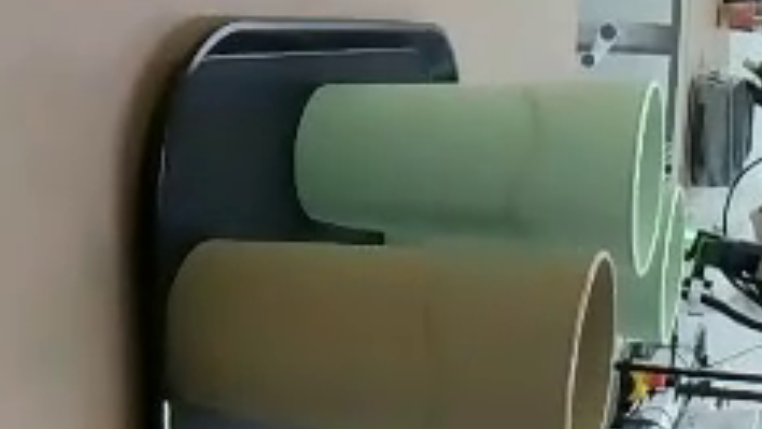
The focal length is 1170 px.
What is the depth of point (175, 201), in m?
0.421
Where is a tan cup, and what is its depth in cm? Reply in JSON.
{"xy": [466, 356], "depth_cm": 38.3}
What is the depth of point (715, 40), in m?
2.631
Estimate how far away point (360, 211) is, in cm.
52.7
